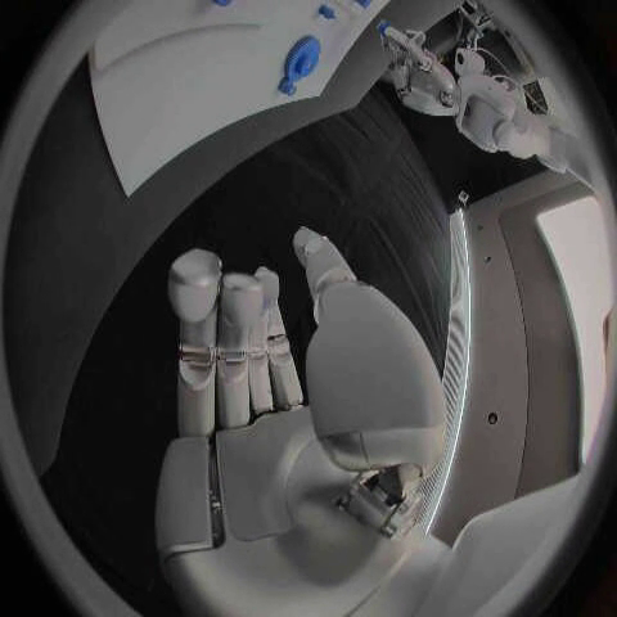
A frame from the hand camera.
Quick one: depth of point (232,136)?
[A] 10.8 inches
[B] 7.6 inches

B

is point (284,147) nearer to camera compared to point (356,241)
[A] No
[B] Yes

B

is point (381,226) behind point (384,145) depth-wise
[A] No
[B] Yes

A

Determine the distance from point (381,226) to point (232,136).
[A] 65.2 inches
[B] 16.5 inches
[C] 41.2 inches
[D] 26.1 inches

C

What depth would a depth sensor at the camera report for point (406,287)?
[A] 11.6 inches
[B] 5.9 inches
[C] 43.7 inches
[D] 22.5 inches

C

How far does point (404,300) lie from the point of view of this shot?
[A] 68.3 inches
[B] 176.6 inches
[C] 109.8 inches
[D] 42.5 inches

D

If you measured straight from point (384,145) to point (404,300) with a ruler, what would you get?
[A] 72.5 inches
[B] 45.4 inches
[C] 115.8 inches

B

